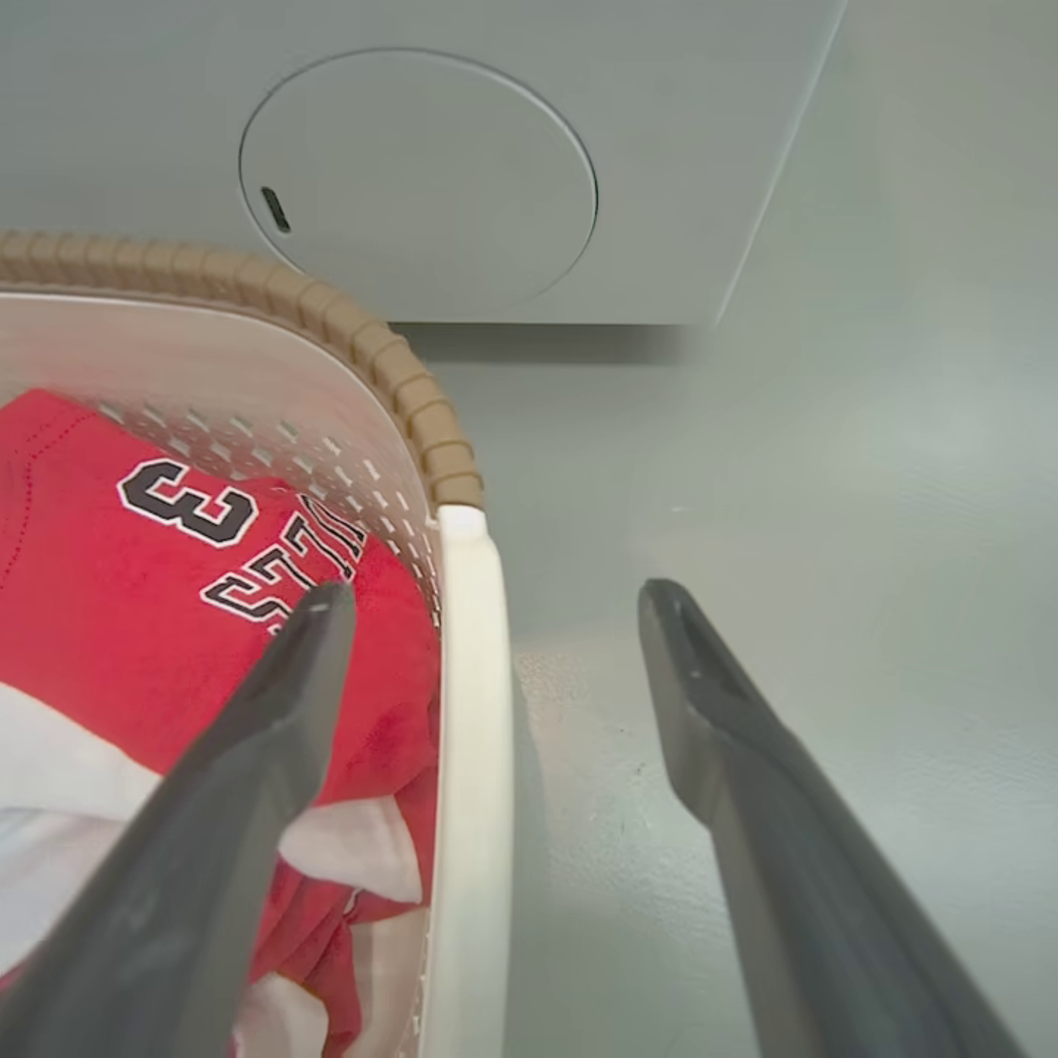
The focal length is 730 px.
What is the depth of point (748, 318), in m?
0.302
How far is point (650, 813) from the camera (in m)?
0.244
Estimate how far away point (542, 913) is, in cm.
23.5
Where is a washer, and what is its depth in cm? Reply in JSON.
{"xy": [535, 160], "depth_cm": 20.9}
